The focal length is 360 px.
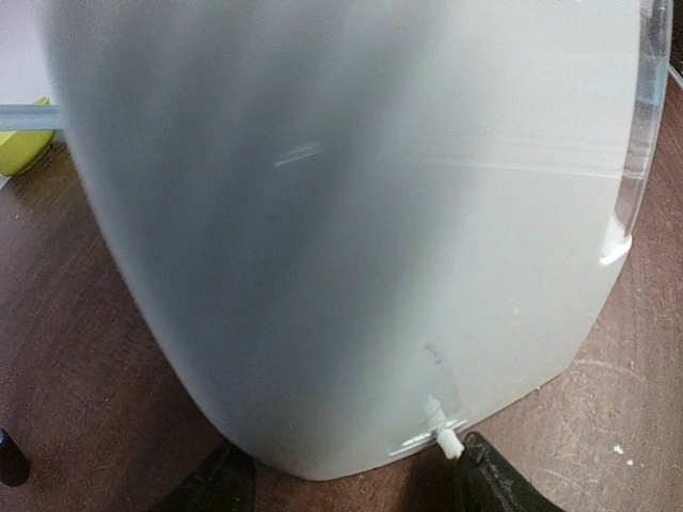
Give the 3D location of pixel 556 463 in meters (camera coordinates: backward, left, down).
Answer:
(-0.091, -0.066, 0.063)

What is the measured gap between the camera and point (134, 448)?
111 millimetres

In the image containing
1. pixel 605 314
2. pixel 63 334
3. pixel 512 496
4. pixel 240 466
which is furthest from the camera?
pixel 63 334

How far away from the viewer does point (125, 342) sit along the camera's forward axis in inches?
5.52

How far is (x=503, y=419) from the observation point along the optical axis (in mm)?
103

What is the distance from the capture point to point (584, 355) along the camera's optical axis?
0.358 feet

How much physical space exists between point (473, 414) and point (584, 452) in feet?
0.148

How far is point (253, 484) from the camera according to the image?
0.099m

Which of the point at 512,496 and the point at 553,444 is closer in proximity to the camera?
the point at 512,496

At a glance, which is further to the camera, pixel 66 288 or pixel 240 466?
pixel 66 288

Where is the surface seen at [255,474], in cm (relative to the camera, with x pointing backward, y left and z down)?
(-10.3, 3.2, 6.8)

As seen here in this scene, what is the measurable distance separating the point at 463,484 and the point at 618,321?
87mm

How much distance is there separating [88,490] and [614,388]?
207 millimetres

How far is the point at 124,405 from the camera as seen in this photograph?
0.122m

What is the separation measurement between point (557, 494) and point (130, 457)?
153 mm

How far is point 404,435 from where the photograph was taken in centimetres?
8.6

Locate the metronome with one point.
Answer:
(352, 235)

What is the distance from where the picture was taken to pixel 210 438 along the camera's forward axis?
0.112 m
